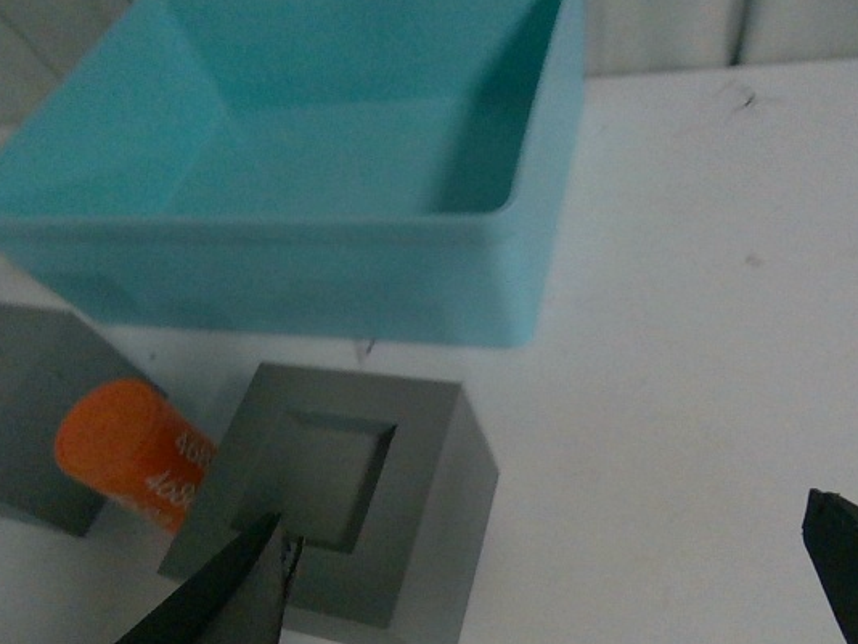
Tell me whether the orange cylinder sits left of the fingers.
yes
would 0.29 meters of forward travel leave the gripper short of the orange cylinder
no
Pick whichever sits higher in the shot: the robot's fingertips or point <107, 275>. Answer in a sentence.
In the shot, point <107, 275> appears higher than the robot's fingertips.
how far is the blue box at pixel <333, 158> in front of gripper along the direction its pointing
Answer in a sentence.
The forward offset of the blue box at pixel <333, 158> from the gripper's fingertips along the tool axis is 0.408 meters.
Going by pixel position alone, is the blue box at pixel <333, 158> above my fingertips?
Yes.
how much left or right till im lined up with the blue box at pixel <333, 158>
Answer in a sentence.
Compared with the fingertips, the blue box at pixel <333, 158> sits off to the side by 0.108 meters to the left.
